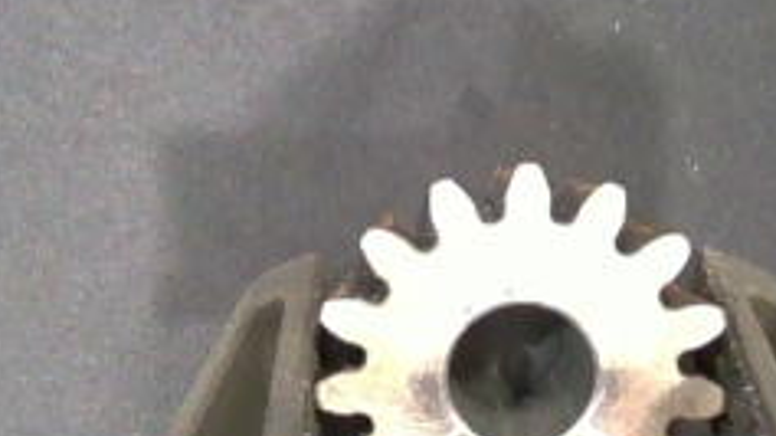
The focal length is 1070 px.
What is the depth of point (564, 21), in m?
0.125
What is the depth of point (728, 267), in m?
0.116
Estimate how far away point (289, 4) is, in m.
0.125
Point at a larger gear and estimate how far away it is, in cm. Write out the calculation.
Position in the image: (528, 280)
Endpoints: (366, 361), (693, 374)
Apparent span = √((693 − 366)² + (374 − 361)²) = 327 px
Actual span ≈ 3.4 cm
Depth = focal length × actual span / apparent span = 1070 × 3.4 / 327 = 11.1 cm
